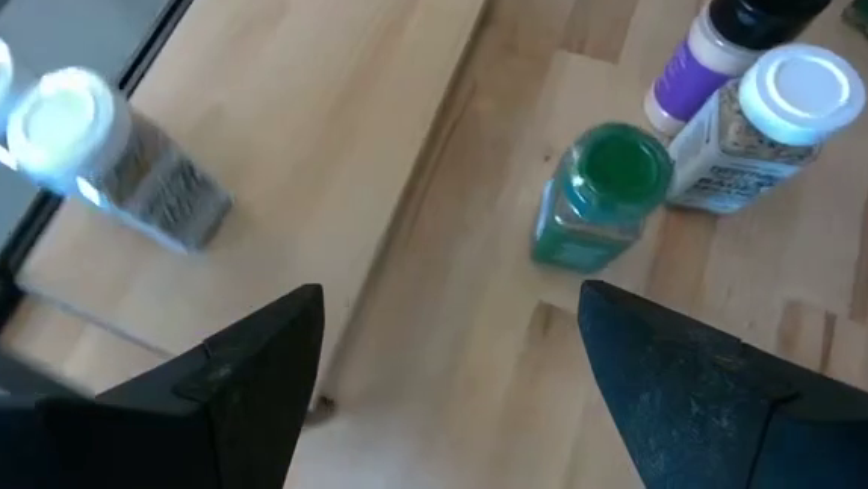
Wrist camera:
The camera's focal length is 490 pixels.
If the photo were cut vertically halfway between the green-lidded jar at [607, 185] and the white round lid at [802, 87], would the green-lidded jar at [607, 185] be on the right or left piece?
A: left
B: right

A

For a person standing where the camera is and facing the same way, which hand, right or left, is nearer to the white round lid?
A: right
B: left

A

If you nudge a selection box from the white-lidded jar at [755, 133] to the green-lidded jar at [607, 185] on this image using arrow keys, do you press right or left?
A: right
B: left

B

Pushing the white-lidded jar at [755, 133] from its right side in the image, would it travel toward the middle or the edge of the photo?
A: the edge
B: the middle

B

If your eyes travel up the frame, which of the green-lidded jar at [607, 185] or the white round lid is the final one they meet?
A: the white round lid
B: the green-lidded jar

A

